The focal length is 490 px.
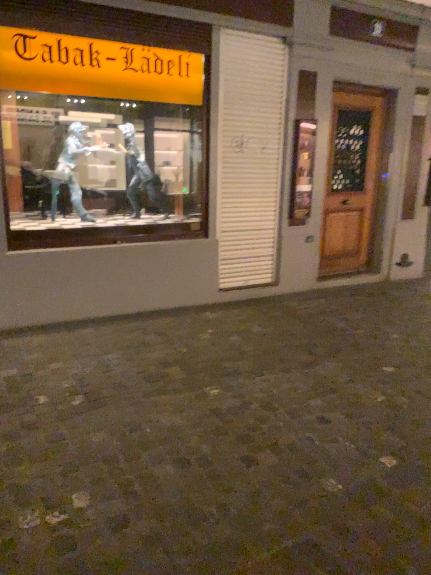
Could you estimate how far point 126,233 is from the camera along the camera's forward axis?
4.47 meters

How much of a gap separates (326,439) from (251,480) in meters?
0.58

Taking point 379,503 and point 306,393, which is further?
point 306,393

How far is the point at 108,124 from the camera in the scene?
4454 mm

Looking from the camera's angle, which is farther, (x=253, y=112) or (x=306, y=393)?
(x=253, y=112)

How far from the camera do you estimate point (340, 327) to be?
4.43 m

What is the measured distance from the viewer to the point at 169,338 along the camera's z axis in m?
3.96

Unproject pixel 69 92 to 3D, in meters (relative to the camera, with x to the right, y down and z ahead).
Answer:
(-1.19, -1.59, 3.93)

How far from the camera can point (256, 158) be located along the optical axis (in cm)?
498

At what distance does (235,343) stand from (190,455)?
1559mm

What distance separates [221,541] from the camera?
1929 millimetres

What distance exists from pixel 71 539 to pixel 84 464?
1.50 ft

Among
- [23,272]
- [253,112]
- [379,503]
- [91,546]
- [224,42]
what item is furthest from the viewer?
[253,112]

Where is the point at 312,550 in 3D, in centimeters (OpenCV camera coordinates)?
(38, 101, 188)

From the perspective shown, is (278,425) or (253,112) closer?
(278,425)

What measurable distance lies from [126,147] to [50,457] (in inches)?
121

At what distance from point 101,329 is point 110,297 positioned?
414mm

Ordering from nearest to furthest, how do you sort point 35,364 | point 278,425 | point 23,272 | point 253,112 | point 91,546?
point 91,546
point 278,425
point 35,364
point 23,272
point 253,112

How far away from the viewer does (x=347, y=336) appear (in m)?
4.21

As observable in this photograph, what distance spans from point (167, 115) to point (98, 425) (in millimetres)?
3083

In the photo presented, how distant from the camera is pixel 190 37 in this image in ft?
14.2

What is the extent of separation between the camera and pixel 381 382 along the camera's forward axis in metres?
3.38

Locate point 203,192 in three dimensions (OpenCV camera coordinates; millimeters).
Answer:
(-116, -927, 4748)
